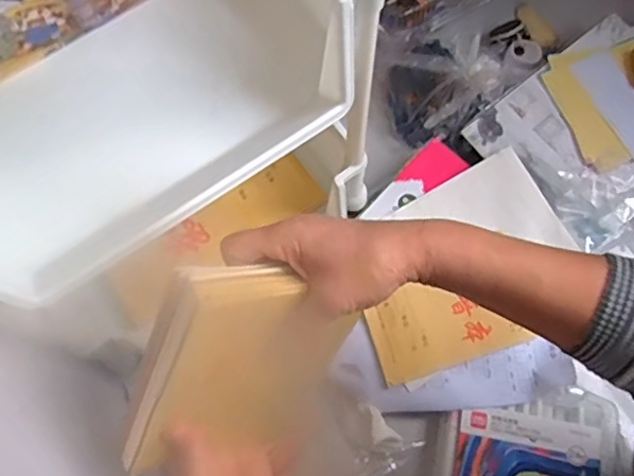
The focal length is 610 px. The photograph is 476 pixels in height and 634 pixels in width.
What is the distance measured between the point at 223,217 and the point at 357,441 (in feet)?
0.952

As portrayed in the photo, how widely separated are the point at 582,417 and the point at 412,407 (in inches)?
7.17

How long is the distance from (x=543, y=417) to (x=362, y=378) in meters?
0.200

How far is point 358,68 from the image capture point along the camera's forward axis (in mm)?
446

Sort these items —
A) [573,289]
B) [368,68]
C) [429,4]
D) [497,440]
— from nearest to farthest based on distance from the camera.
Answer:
[573,289] < [368,68] < [497,440] < [429,4]

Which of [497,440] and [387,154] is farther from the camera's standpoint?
[387,154]

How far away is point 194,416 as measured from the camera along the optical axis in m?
0.443

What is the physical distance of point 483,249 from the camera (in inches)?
14.39

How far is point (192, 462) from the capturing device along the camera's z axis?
0.443m

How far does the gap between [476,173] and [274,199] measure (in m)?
0.243

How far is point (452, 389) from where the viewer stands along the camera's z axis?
26.43 inches

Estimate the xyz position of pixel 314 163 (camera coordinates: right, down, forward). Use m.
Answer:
(-0.002, -0.091, 0.747)

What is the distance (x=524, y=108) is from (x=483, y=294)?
0.452m

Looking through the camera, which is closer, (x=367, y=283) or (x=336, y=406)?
(x=367, y=283)

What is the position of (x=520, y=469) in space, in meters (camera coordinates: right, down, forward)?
(0.215, 0.243, 0.646)

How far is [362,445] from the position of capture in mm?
667

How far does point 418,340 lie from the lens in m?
0.678

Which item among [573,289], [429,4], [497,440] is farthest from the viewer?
[429,4]

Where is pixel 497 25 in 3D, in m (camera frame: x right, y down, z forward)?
(0.256, -0.299, 0.843)

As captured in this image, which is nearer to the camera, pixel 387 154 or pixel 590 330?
pixel 590 330

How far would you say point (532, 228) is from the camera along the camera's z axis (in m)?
0.705

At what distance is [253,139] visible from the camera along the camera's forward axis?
1.455 ft

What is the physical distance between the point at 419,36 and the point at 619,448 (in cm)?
54.6
